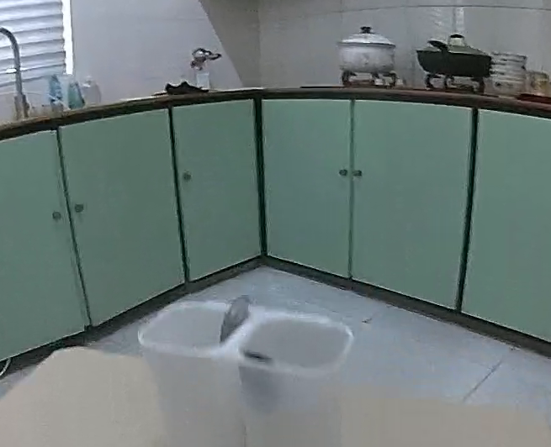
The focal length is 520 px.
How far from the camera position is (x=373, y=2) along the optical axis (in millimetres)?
2222

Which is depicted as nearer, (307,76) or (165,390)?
(165,390)

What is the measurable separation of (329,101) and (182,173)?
1.942 feet

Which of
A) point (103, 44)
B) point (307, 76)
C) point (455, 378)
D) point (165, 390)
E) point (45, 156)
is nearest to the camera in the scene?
point (165, 390)

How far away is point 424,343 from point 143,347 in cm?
135.9

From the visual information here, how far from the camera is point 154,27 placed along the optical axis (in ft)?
7.45

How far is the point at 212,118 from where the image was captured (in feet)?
6.43

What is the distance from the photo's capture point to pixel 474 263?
157.7cm

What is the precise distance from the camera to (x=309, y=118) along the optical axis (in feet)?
6.35

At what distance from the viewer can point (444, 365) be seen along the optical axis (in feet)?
4.67

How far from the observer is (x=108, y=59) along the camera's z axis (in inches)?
84.06

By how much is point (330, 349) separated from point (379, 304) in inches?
60.54

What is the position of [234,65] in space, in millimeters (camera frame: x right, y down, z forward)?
(-215, -840, 2636)

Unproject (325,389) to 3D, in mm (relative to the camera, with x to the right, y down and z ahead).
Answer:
(32, 104, 313)

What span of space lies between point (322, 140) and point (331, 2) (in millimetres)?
915

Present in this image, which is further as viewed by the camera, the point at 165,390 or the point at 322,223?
the point at 322,223

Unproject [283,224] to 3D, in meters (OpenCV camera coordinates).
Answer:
(0.035, 0.005, 2.164)

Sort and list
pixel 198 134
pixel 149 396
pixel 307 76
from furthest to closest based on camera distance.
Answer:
pixel 307 76, pixel 198 134, pixel 149 396

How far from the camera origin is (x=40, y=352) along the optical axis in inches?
61.58

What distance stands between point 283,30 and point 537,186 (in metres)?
1.69

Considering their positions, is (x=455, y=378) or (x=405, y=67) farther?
(x=405, y=67)

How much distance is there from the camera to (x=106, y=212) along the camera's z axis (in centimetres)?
165.0

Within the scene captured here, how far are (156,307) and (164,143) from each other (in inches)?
23.87
